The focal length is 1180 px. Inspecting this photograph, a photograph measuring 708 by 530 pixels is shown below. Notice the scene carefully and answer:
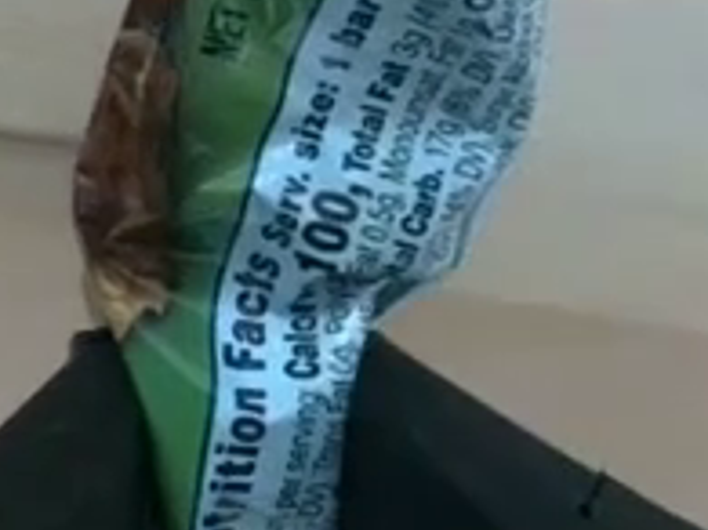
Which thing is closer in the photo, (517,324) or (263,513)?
(263,513)

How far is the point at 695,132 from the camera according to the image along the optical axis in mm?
160

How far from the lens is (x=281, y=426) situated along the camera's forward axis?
0.298ft

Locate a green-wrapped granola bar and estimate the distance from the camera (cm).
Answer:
(317, 92), 8.4 cm

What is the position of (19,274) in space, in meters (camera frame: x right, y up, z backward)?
(-0.048, -0.001, -0.165)

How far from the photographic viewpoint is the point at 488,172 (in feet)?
0.301

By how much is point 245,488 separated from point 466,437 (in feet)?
0.056

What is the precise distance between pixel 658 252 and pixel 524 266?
0.017m

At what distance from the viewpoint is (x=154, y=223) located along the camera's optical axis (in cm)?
8.9

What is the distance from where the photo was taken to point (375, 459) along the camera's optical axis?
0.092m

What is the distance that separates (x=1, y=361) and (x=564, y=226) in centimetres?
8.0

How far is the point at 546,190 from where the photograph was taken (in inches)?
6.37

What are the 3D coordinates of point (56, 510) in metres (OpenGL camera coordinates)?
(-0.018, -0.015, -0.070)

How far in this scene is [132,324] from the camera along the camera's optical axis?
0.295ft

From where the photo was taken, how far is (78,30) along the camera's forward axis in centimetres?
15.7

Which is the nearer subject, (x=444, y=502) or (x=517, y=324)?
(x=444, y=502)

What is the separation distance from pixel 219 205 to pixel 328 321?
1.2cm

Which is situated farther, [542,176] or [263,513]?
[542,176]
